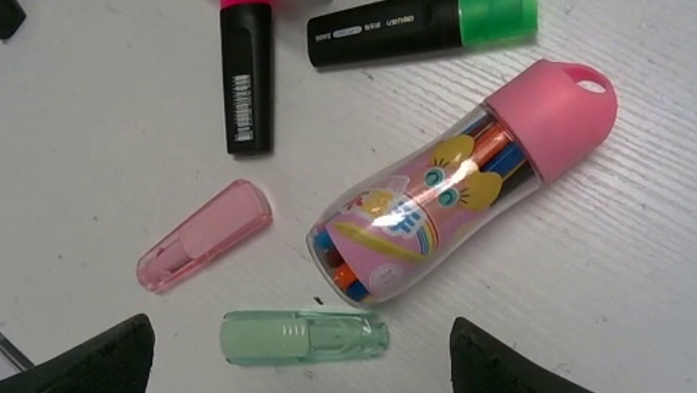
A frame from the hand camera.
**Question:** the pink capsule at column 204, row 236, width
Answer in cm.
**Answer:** 2.7

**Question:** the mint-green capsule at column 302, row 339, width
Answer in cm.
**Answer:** 2.6

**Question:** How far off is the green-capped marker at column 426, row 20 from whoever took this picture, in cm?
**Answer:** 24.8

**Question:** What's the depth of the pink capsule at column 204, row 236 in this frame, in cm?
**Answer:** 29.3

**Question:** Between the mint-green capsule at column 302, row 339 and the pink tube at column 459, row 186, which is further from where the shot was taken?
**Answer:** mint-green capsule

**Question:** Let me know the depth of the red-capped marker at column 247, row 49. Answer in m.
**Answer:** 0.279

